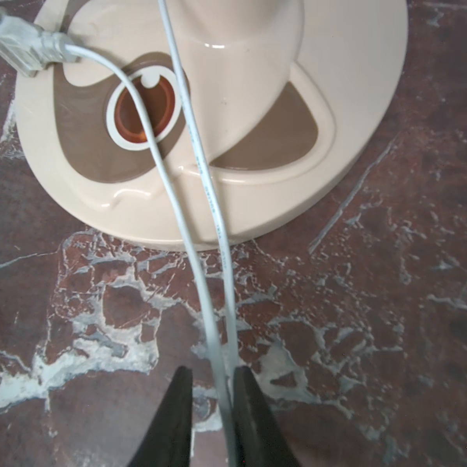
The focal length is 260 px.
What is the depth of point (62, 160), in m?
0.136
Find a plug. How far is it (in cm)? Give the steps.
Position in the image: (30, 47)
Edge pixels: (17, 70), (37, 25)
Size in pixels = √((37 - 17)² + (70 - 25)²) = 49 px
Physical size ≈ 2.8 cm
Distance from the camera = focal length × physical size / size in pixels = 260 × 2.8 / 49 = 14.9 cm
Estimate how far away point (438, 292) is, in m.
0.111
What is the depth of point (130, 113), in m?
0.128
